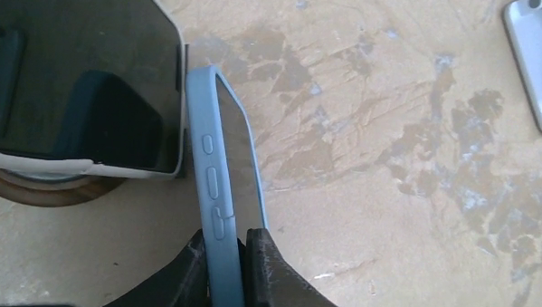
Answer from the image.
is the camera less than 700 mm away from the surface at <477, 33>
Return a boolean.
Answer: true
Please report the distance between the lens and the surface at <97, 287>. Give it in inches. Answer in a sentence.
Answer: The surface at <97, 287> is at a depth of 7.1 in.
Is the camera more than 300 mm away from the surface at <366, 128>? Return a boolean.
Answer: false
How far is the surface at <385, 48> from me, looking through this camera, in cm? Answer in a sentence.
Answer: The camera sees the surface at <385, 48> at a depth of 26.9 cm.
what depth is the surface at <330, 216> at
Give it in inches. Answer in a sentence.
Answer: Measured from the camera, the surface at <330, 216> is 9.3 in away.
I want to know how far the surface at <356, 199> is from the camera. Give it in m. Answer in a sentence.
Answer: The surface at <356, 199> has a depth from the camera of 0.245 m.
